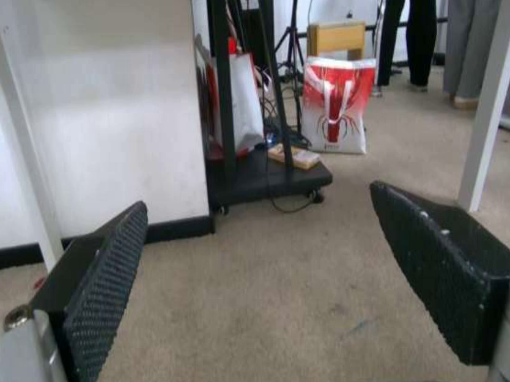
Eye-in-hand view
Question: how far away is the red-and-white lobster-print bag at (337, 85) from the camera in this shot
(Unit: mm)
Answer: 1285 mm

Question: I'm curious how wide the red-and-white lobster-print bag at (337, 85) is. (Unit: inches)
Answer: 10.6 in

